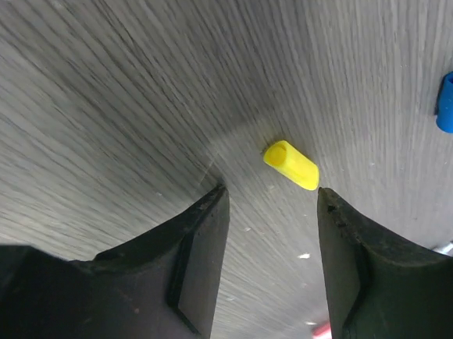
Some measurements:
- Do you know how wide the yellow cap is? Measure in mm. A rough figure will do.
- 11 millimeters.
